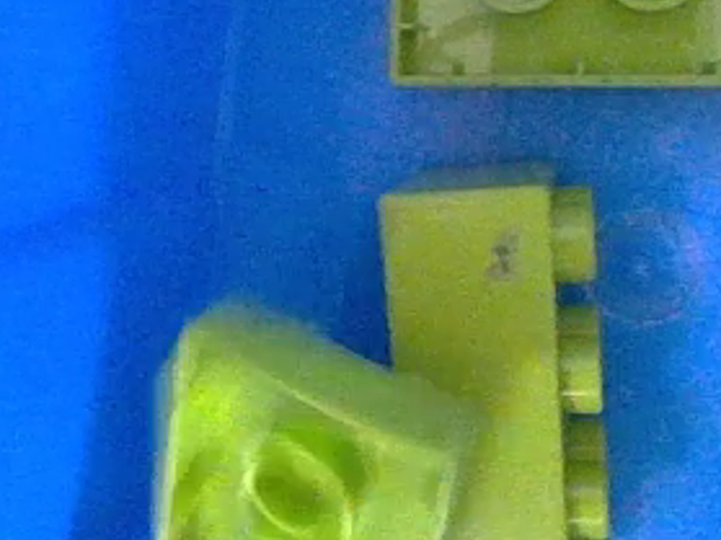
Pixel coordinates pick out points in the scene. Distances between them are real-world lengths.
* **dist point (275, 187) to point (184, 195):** 15 millimetres.
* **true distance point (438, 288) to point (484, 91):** 37 millimetres.
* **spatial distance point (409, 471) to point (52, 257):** 47 millimetres.
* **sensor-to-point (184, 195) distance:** 145 millimetres.
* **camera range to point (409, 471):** 110 millimetres.
